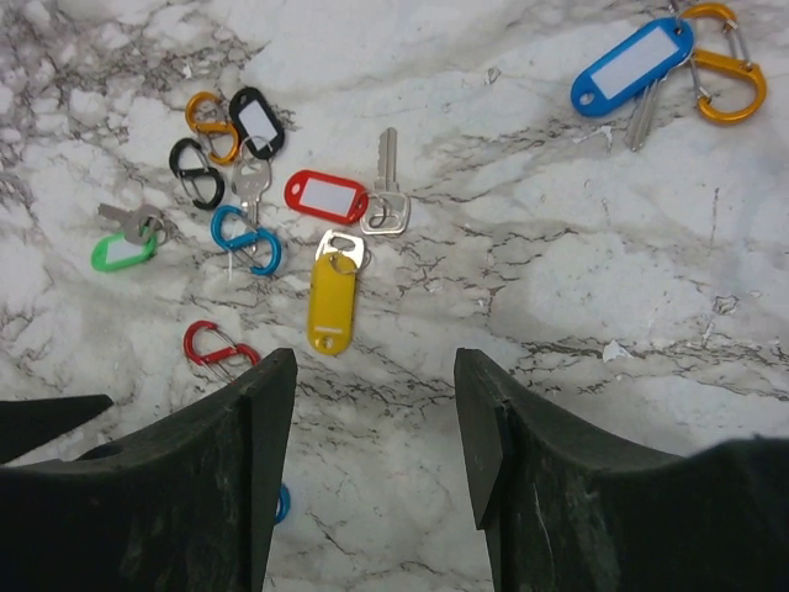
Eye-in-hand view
Were the wrist camera rolled upside down about its lens axis, would the blue-tagged key @ (631, 68) show up to the right or left of the red-tagged key @ (327, 196)?
Answer: left
In a mirrored copy of this image, which would be further left, the red-tagged key @ (327, 196) or the orange carabiner?
Answer: the orange carabiner
Someone faces the lens and wants the blue-tagged key @ (631, 68). Starting from the yellow-tagged key @ (332, 306), which way should they reach, their left or right?
Answer: left
Tap the orange carabiner on its side nearest the yellow-tagged key @ (332, 306). Does it scoot right or left as the camera sees it?
Answer: right
